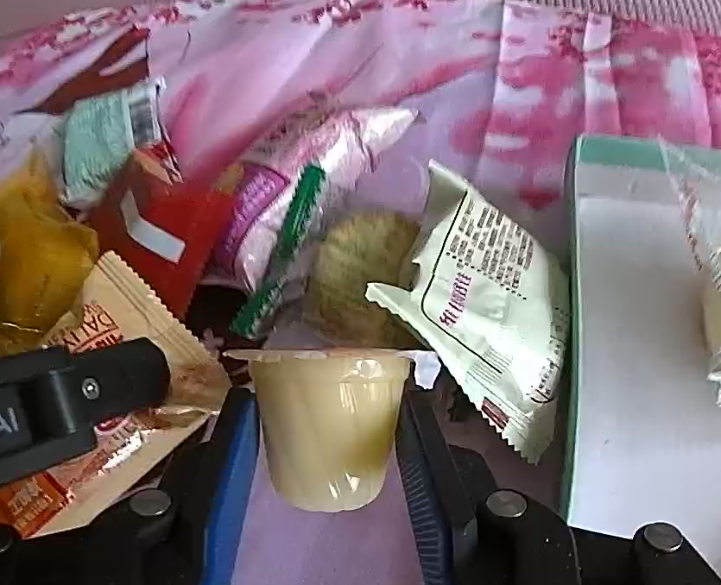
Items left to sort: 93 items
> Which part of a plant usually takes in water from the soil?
The roots usually take in water from the soil.
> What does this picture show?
A gripper holds a small cup of pale yellow food above a pink patterned cloth scattered with wrapped snacks, next to a white tray or box with a green rim.
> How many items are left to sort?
There are 93 items left to sort.
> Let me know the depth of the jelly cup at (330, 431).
approx. 11.1 cm
